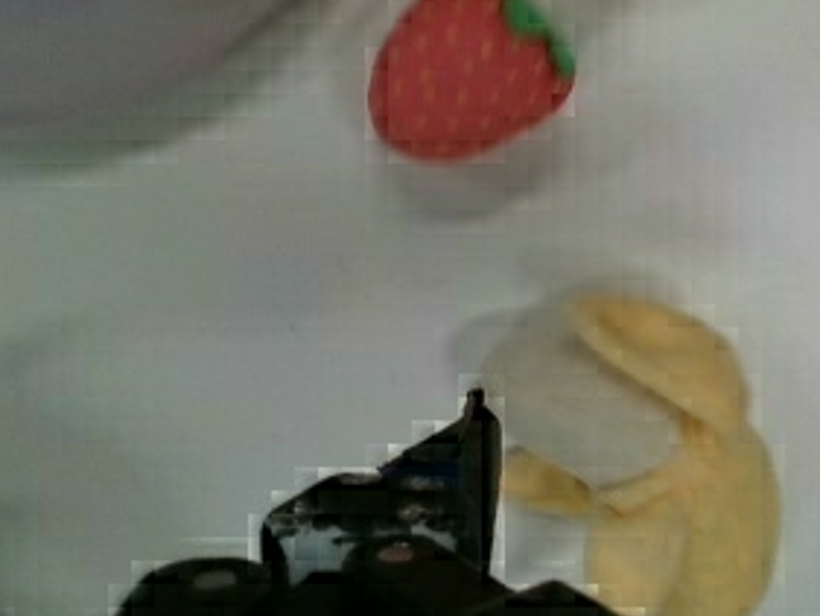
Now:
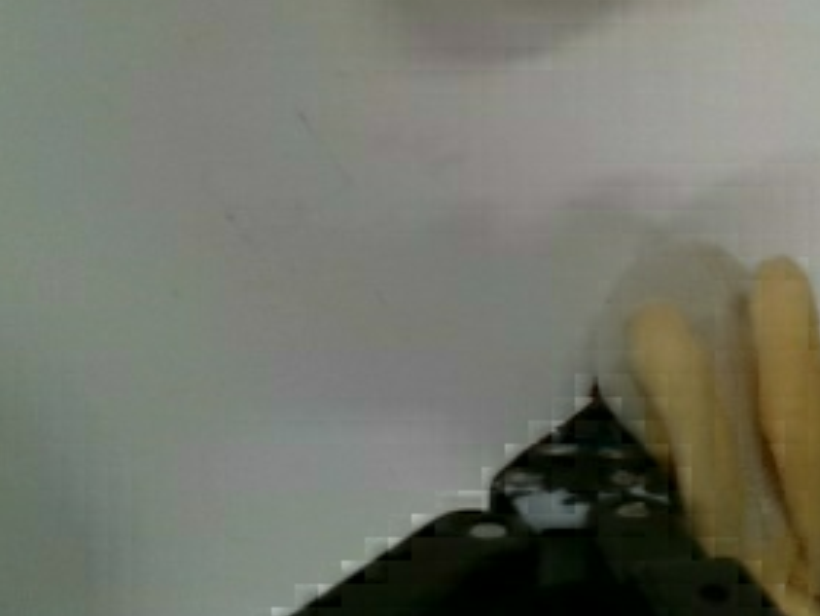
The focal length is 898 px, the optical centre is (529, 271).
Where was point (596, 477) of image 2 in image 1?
on the gripper
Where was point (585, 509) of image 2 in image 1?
on the gripper
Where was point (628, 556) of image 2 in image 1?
on the gripper
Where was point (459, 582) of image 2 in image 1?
on the gripper
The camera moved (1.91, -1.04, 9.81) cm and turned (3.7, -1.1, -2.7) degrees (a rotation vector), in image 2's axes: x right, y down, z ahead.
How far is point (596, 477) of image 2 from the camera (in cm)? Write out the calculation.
Match in image 1: it moves with the camera, so can't triangulate
Depth by eye ≈ 12.6 cm
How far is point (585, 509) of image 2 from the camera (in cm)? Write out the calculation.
Match in image 1: it moves with the camera, so can't triangulate
Depth by eye ≈ 11.5 cm
